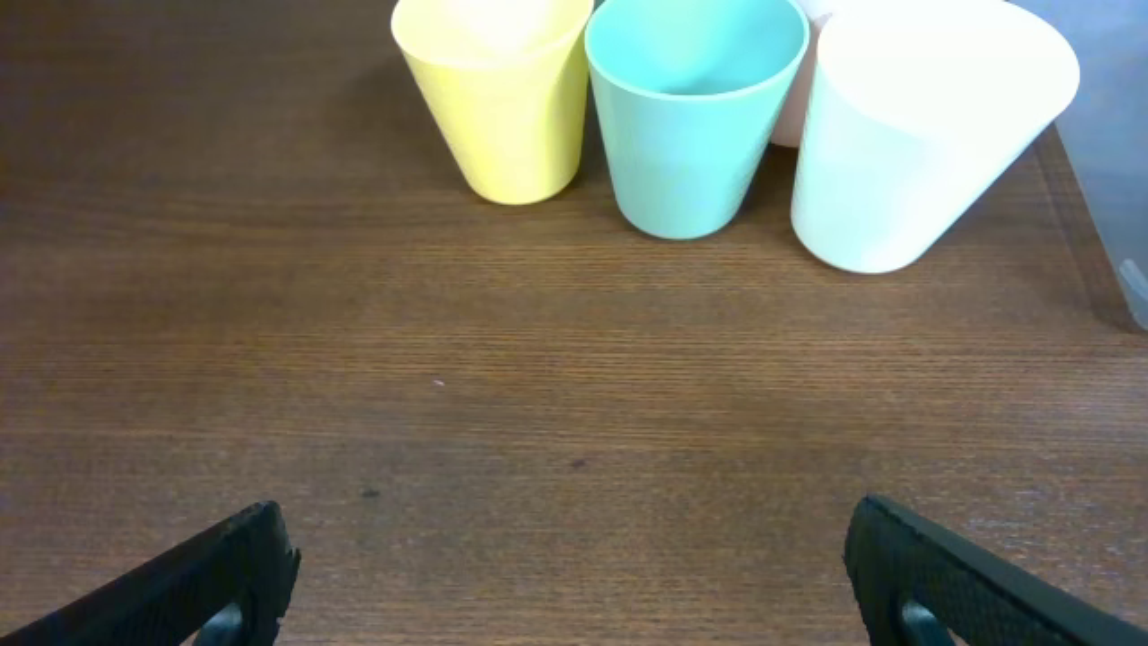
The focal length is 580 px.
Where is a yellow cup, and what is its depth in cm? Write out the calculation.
Position in the image: (524, 133)
Edges: (426, 102), (585, 102)
Size in pixels = 585 - 426 = 159 px
True size ≈ 6.5 cm
Distance = focal length · true size / size in pixels = 580 · 6.5 / 159 = 23.7 cm
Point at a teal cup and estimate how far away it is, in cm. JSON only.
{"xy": [695, 60], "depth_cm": 24.6}
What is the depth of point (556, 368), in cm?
23.3
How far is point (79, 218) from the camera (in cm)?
30.2
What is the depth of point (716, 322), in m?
0.239
